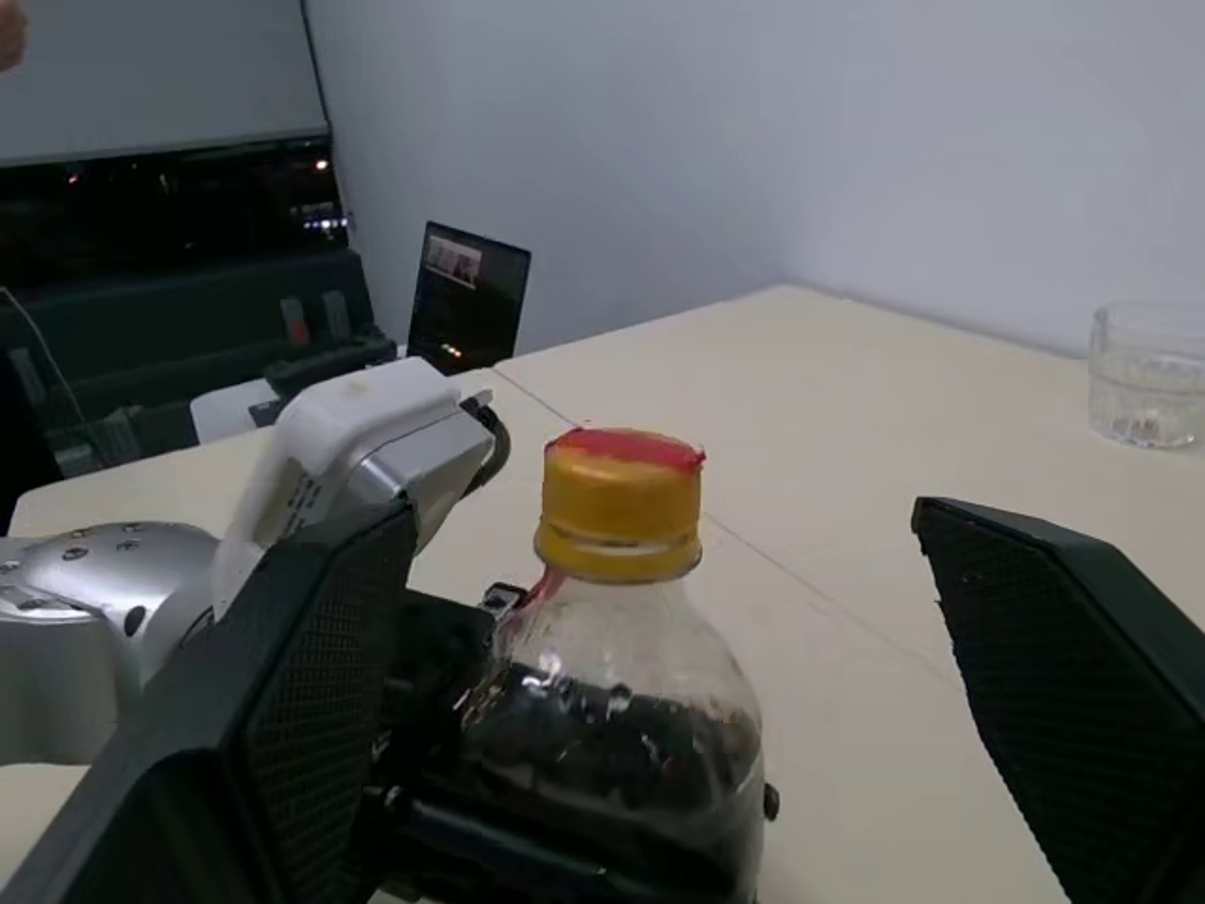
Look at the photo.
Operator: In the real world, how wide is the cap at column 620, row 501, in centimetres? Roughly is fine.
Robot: approximately 3 centimetres
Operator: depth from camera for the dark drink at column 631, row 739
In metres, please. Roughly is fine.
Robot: approximately 0.13 metres
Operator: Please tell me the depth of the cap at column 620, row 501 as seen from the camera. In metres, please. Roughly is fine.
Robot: approximately 0.12 metres
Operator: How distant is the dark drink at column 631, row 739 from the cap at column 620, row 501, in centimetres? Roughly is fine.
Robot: approximately 4 centimetres
